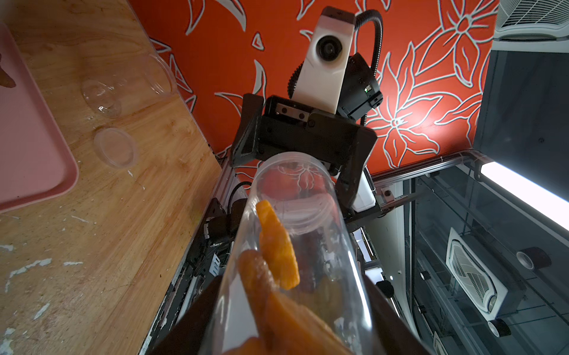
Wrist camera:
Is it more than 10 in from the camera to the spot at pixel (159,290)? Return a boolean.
True

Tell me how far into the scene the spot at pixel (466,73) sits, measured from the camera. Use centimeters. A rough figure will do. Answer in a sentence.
In camera coordinates, the spot at pixel (466,73) has a depth of 64 cm.

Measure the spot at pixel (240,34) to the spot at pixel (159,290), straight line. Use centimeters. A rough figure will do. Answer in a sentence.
The estimated distance from the spot at pixel (159,290) to the spot at pixel (240,34) is 62 cm.

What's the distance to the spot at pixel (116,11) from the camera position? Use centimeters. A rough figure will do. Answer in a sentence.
From the viewpoint of this photo, the spot at pixel (116,11) is 42 cm away.

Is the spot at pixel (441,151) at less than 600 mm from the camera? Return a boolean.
False

